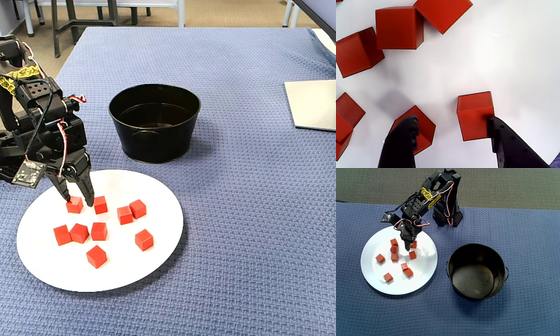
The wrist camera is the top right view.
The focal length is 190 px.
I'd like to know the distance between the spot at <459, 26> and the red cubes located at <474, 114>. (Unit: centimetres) roughly 5.3 cm
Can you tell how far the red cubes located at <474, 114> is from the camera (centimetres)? roughly 11.1 cm
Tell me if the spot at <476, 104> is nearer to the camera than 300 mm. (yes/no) yes
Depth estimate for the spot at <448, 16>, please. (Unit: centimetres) roughly 8.5 cm
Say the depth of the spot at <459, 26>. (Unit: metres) roughly 0.111 m
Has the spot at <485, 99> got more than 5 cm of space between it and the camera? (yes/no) yes
